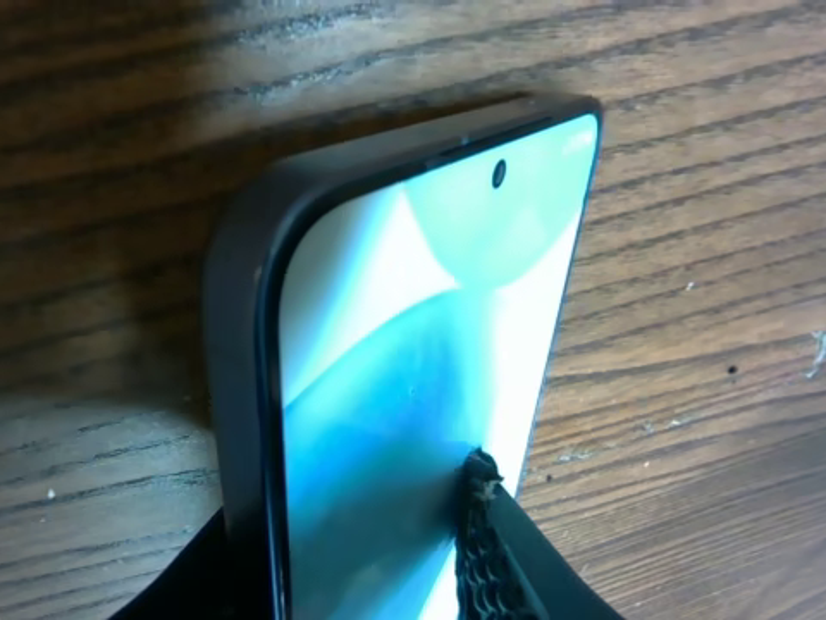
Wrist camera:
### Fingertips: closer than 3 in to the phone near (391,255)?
Yep

